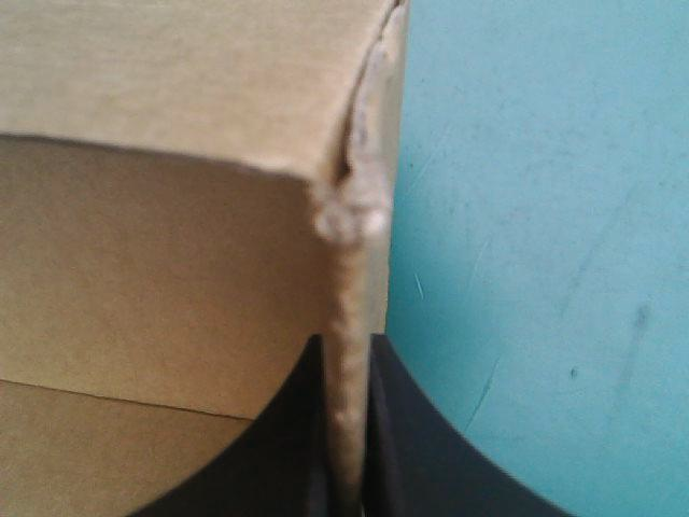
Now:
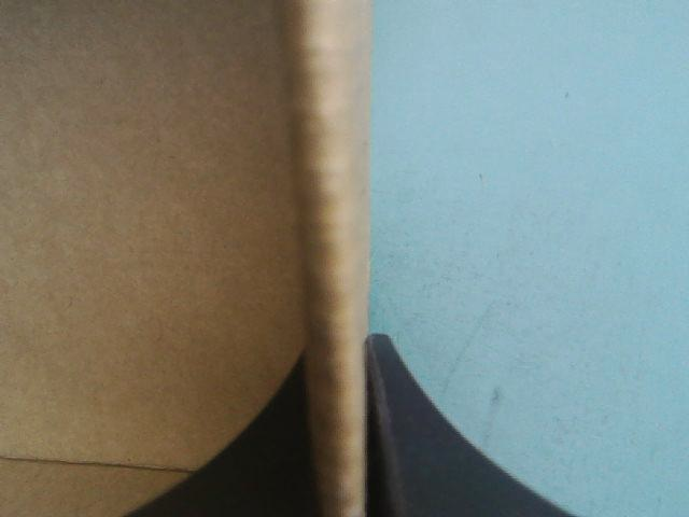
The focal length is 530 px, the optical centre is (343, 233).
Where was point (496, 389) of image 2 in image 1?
[642, 308]
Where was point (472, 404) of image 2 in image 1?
[604, 331]
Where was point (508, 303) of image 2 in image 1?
[660, 181]
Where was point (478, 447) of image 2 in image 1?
[615, 389]
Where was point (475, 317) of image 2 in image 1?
[607, 206]
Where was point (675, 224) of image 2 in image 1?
out of view
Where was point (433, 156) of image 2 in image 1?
out of view
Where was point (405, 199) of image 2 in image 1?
[493, 36]
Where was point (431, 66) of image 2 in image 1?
out of view
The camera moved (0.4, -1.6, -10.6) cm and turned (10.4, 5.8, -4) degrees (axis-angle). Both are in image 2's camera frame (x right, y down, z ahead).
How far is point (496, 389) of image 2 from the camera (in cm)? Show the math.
In image 1: (642, 308)
Lens distortion: small
Without the rotation = (642, 308) rotated by (-10.4, -5.8, 4) degrees = (577, 423)
Shift in x = 577 - 496 = 81 px
Pixels from centre = 577 - 343 = 234 px
Depth = (focal length * move right - pixels from centre * move ahead) / shift = (530 * 0.4 - 234 * (-10.6)) / 81 = (212 - (-2480.4)) / 81 = 2692.4 / 81 = 33.2 cm
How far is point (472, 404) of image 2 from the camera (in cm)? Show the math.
In image 1: (604, 331)
Lens distortion: small
Without the rotation = (604, 331) rotated by (-10.4, -5.8, 4) degrees = (541, 445)
Shift in x = 541 - 472 = 69 px
Pixels from centre = 541 - 343 = 198 px
Depth = (focal length * move right - pixels from centre * move ahead) / shift = (530 * 0.4 - 198 * (-10.6)) / 69 = (212 - (-2098.8)) / 69 = 2310.8 / 69 = 33.5 cm
